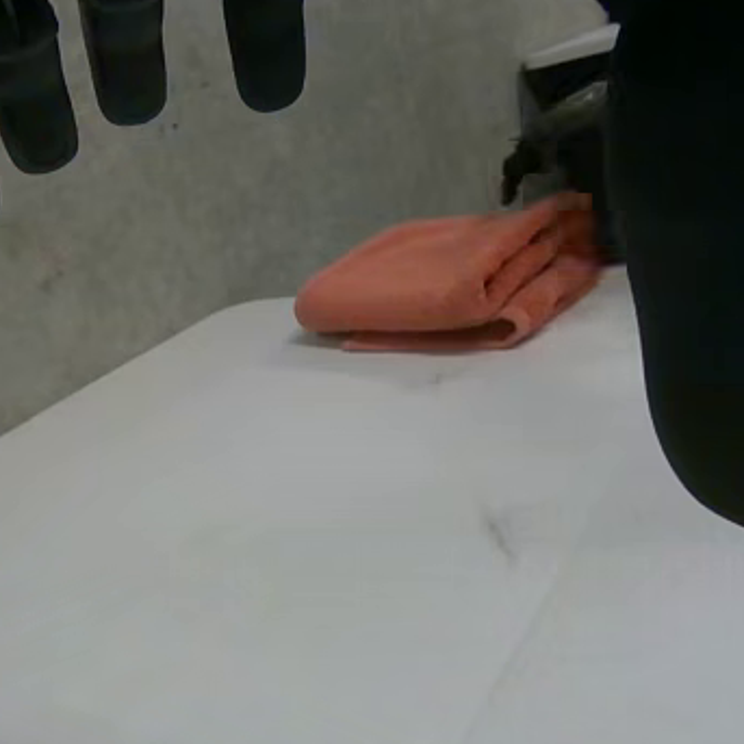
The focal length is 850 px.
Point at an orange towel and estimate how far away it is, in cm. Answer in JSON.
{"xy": [441, 285], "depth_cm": 61.3}
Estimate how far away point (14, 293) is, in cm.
77.9
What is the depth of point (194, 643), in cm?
38.1
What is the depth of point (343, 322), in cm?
70.6
